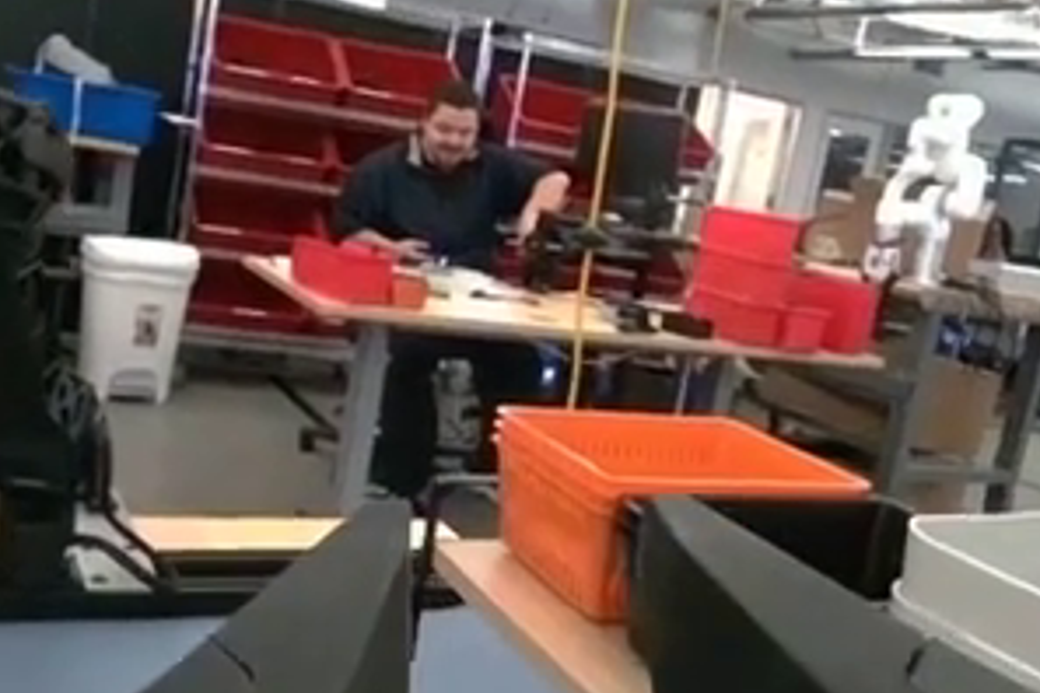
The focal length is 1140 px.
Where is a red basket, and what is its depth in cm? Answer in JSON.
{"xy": [278, 61], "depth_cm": 406.9}
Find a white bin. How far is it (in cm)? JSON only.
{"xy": [138, 271], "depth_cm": 378.5}
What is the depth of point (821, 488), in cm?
49.7
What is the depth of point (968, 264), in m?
3.247
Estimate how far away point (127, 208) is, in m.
4.017
